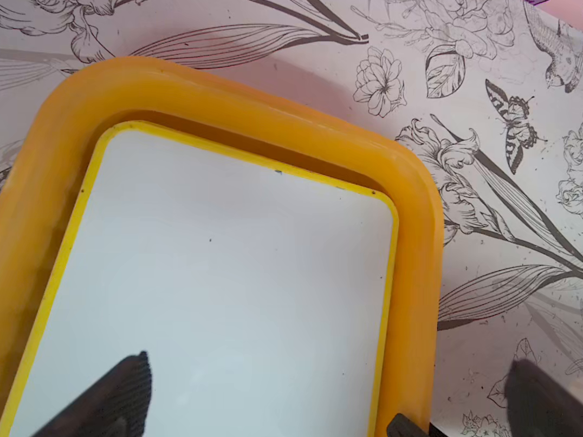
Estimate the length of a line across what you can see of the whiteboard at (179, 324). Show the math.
Physical span ≈ 21.1 cm
Opposite edges: (48, 285), (378, 384)
Span in the image = √((378 − 48)² + (384 − 285)²) = 345 px
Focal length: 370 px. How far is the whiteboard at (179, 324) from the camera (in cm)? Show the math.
Depth = focal length × physical span ÷ span in the image = 370 × 21.1 ÷ 345 = 22.6 cm
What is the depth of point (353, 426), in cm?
24.4
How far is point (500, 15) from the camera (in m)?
0.42
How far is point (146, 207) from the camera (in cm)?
22.8
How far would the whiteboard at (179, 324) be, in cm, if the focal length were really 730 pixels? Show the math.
Depth = focal length × physical span ÷ span in the image = 730 × 21.1 ÷ 345 = 44.6 cm
